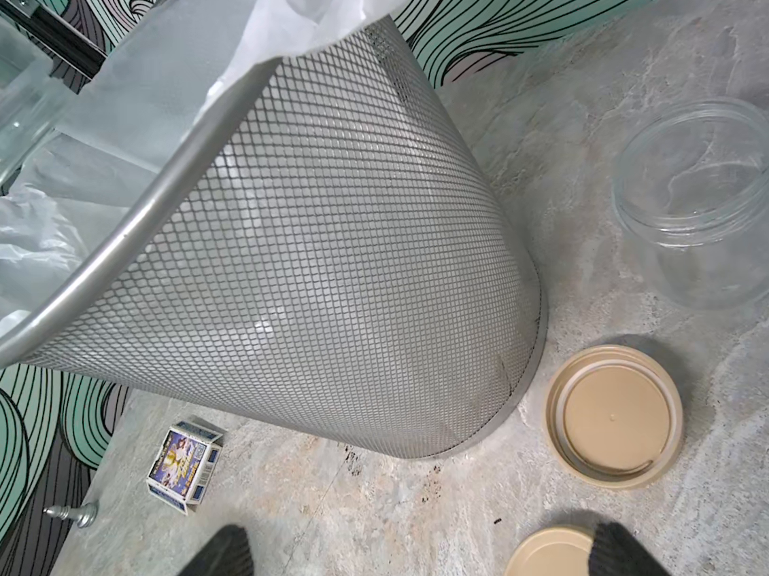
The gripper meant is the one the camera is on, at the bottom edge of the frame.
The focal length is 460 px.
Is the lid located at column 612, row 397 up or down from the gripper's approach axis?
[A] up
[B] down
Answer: B
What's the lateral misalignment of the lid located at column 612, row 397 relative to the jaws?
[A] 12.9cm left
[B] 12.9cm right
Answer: B
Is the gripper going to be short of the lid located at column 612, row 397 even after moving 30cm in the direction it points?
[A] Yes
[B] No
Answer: B
